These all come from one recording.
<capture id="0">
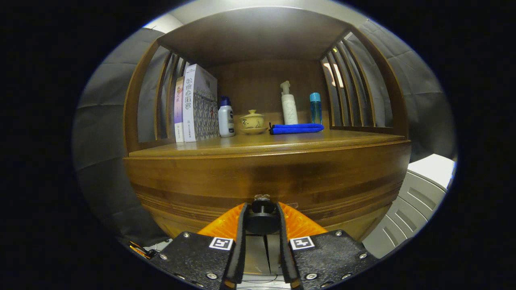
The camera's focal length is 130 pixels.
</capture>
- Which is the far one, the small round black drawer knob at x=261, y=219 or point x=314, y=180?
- Point x=314, y=180
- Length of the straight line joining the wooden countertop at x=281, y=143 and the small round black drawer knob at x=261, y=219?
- About 103 millimeters
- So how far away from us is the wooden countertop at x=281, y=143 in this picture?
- About 159 millimeters
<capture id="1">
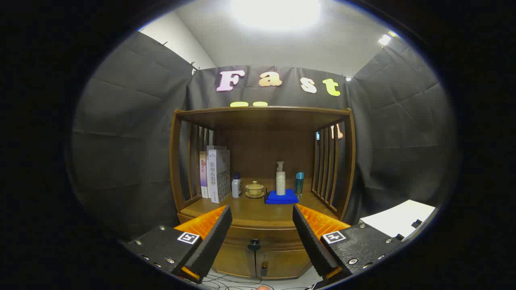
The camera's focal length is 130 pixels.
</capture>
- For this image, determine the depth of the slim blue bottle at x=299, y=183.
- About 563 millimeters
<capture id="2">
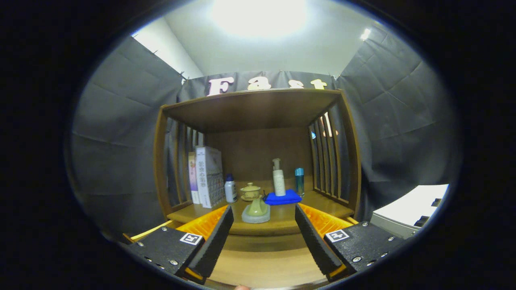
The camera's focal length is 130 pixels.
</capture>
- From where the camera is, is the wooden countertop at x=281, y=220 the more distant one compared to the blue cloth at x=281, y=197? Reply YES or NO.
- NO
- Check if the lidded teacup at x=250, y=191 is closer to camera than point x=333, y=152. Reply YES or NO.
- NO
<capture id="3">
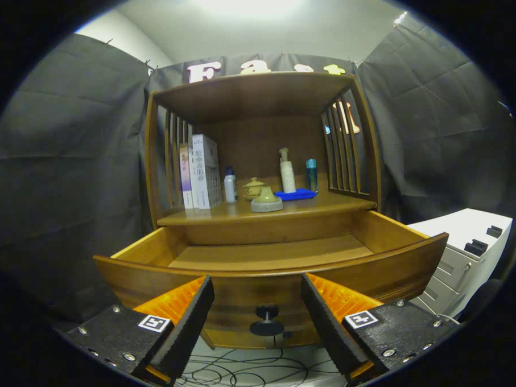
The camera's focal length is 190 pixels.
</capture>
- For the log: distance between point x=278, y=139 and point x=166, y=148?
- About 427 millimeters
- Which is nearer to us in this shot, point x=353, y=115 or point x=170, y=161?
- Point x=170, y=161
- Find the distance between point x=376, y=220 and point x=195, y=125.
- About 737 millimeters
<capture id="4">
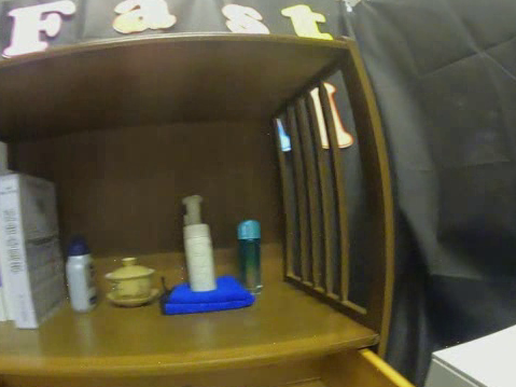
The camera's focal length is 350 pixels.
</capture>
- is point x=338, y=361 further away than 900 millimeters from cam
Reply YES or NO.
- NO
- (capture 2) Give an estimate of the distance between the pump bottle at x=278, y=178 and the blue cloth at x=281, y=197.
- About 99 millimeters
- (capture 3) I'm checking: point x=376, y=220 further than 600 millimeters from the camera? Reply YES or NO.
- NO
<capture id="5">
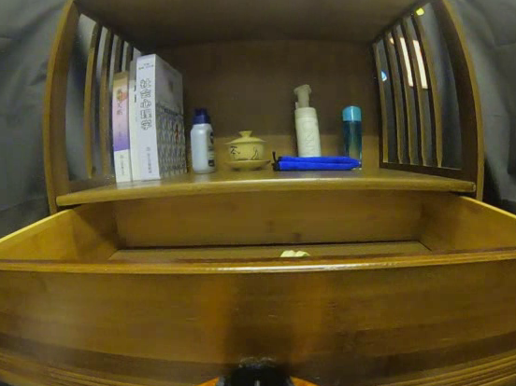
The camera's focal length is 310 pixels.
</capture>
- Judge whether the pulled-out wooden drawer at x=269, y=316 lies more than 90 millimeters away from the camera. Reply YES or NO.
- YES
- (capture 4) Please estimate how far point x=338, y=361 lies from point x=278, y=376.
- About 95 millimeters
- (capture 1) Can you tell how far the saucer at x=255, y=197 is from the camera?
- About 550 millimeters
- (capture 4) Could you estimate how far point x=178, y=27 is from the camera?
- About 1213 millimeters
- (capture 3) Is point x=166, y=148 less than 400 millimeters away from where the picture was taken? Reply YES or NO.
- NO
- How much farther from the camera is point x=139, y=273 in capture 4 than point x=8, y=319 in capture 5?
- 375 millimeters
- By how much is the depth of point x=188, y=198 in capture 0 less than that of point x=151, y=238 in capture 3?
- 177 millimeters
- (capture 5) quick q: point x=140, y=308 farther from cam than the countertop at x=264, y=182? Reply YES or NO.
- NO
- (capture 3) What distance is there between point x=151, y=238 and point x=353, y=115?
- About 1406 millimeters
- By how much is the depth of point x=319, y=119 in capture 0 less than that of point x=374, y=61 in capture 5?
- 237 millimeters
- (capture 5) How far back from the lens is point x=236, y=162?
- About 554 millimeters
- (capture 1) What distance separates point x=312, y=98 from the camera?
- About 1149 millimeters
